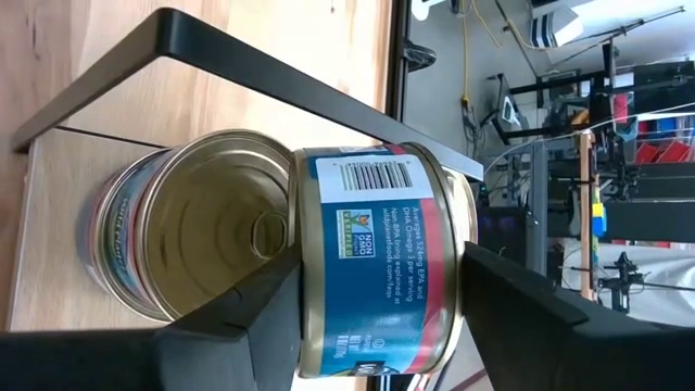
Q: Depth of the surface at (480,109) from the viewer? [inches] Just the number.
A: 128.1
Q: Depth of the surface at (262,103) from the viewer? [inches] Just the number.
A: 12.3
Q: Depth of the surface at (560,36) from the viewer? [inches] Just the number.
A: 170.9
Q: Depth of the tilted tin located at (375,261) from the viewer? [inches] Just the number.
A: 3.6
Q: Depth of the surface at (177,223) from the viewer? [inches] Just the number.
A: 5.1
Q: Depth of the surface at (220,210) from the viewer? [inches] Just the number.
A: 5.3
